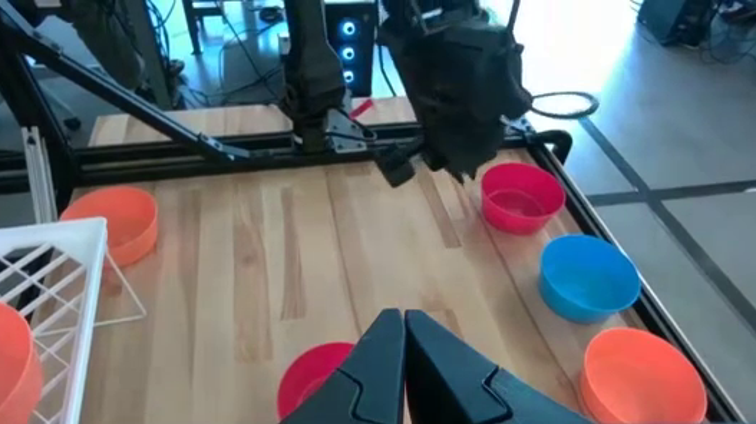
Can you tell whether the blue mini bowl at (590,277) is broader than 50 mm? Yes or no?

yes

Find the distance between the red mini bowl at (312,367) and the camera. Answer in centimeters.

49

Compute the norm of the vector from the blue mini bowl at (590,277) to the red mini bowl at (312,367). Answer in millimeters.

375

